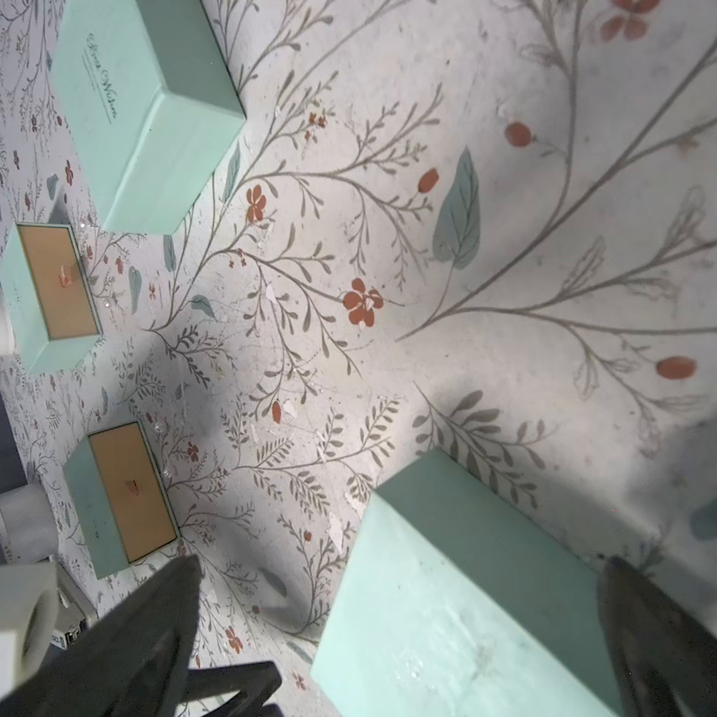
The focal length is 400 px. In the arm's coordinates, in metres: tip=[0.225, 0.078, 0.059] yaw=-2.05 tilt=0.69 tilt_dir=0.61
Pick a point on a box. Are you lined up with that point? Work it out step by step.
Box: at (142, 83)
Where the gripper would land if lowered vertically: (442, 543)
Error right in the picture ≈ -0.140 m
Error up in the picture ≈ 0.138 m
Picture right, in the arm's axes = (cos(yaw), sin(yaw)) = (cos(-2.05), sin(-2.05)) = (-0.461, -0.887)
Picture up, in the arm's axes = (-sin(yaw), cos(yaw)) = (0.887, -0.461)
Move = error right × picture right + error up × picture up = -0.140 × (-0.461, -0.887) + 0.138 × (0.887, -0.461) = (0.187, 0.061) m
New position = tip + move = (0.225, 0.078) + (0.187, 0.061) = (0.412, 0.139) m
Distance to move = √(0.187² + 0.061²) = 0.197 m
Lined up (within 0.02 m)? 0.197 ≥ 0.02, so no
